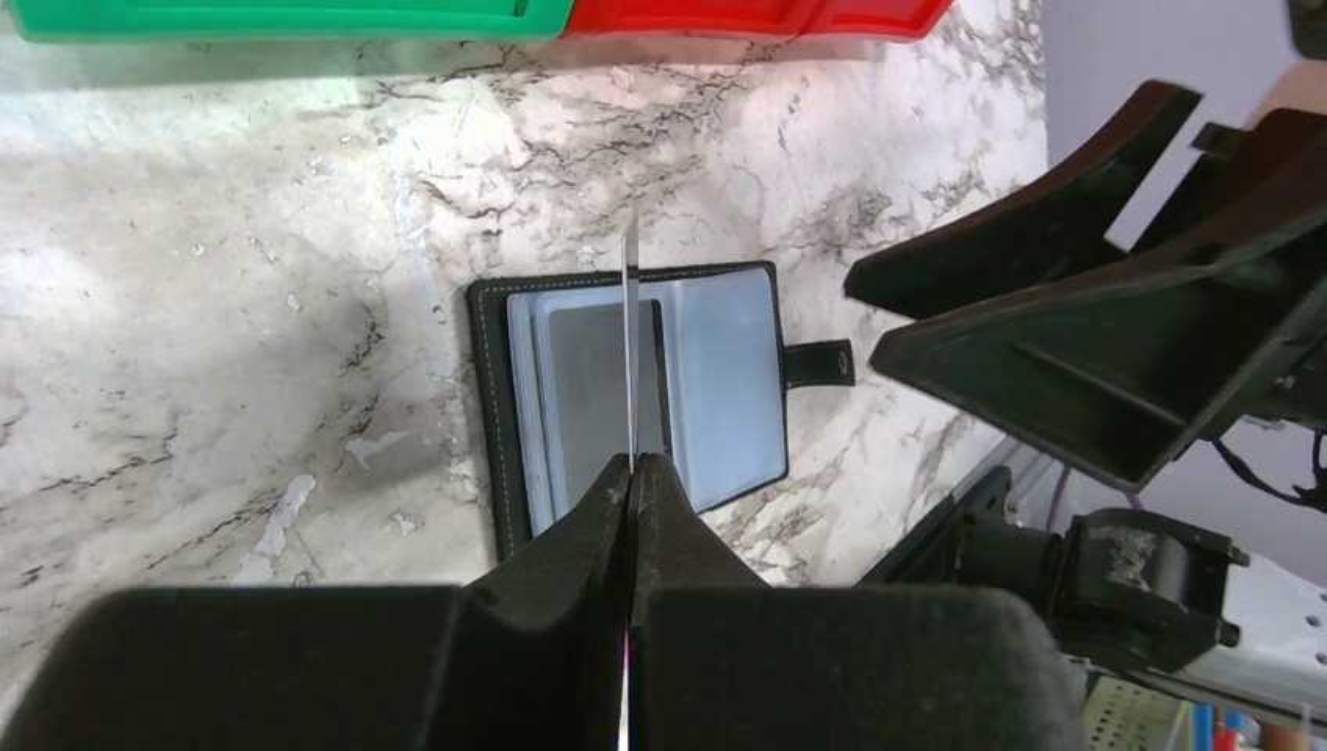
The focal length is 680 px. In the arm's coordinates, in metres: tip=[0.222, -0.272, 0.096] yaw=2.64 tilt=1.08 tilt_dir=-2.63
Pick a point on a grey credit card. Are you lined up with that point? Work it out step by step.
Grey credit card: pixel (587, 343)
Spot straight below the gripper: (447, 437)
Gap right in the picture ≈ 0.045 m
Gap up in the picture ≈ 0.029 m
Picture right, in the arm's axes = (cos(yaw), sin(yaw)) = (cos(2.64), sin(2.64)) = (-0.877, 0.481)
Picture up, in the arm's axes = (-sin(yaw), cos(yaw)) = (-0.481, -0.877)
Move = gap right * picture right + gap up * picture up = 0.045 * (-0.877, 0.481) + 0.029 * (-0.481, -0.877) = (-0.053, -0.004) m
Goal = tip + move = (0.222, -0.272) + (-0.053, -0.004) = (0.169, -0.276) m
Length of the move = sqrt((-0.053)^2 + (-0.004)^2) = 0.053 m
Lined up (within 0.02 m)? 0.053 >= 0.02, so no
